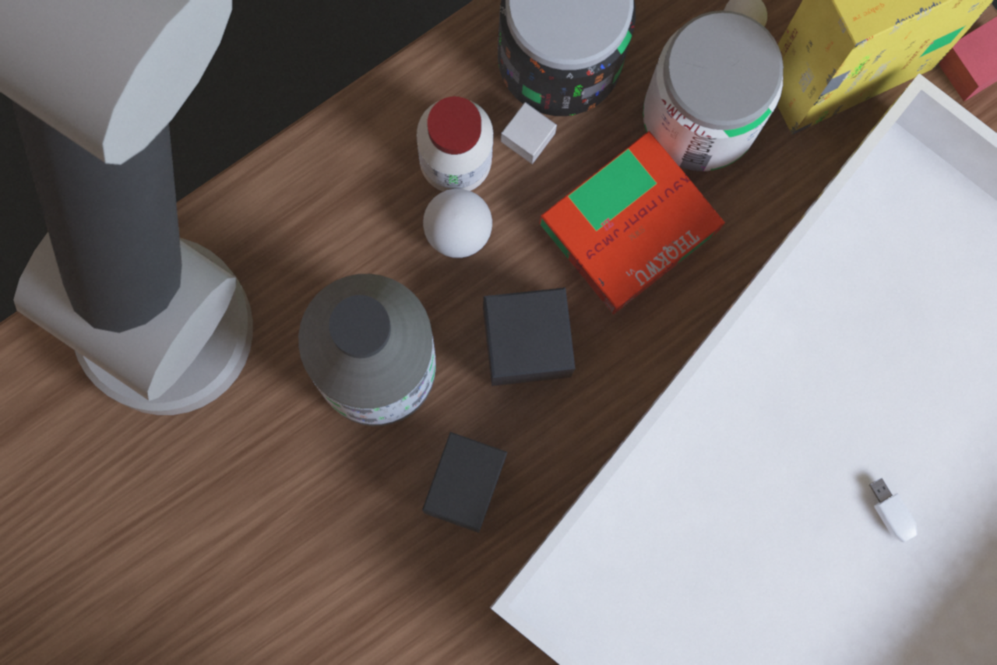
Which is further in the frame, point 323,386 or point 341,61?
point 341,61

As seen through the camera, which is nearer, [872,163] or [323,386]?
[323,386]

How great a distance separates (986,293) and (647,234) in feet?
0.672

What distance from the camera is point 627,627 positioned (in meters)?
1.109

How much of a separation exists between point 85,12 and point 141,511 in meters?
0.519

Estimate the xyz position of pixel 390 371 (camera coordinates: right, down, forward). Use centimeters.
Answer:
(-5.5, 2.0, 98.6)

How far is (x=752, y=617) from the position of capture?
43.73 inches

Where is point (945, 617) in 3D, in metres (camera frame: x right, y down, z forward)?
(0.257, 0.164, 1.113)

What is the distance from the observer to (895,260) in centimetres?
114.0

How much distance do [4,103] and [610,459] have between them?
3.177ft

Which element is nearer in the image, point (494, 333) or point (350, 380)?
point (350, 380)

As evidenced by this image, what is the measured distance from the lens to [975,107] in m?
1.156

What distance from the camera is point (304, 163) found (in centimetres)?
114.5

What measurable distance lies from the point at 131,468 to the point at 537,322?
251 millimetres

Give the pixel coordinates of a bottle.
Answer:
(455, 144)

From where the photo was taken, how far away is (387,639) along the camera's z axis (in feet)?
3.638

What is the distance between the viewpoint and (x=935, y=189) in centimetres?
114.6

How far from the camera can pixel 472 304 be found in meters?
1.135

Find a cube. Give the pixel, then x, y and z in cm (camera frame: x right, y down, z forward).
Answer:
[528, 132], at (1.7, -11.6, 112.6)
